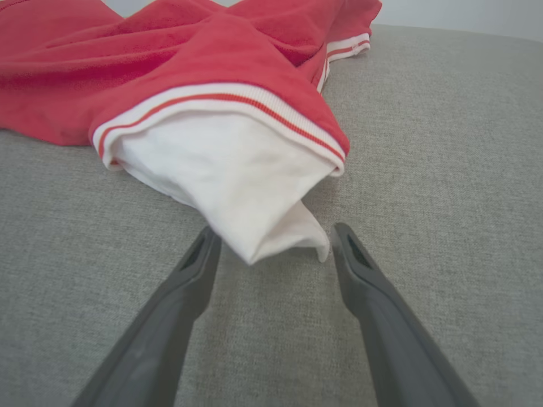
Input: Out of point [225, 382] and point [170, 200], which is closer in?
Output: Point [225, 382]
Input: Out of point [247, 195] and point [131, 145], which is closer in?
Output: Point [247, 195]
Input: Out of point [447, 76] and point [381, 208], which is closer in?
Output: Point [381, 208]
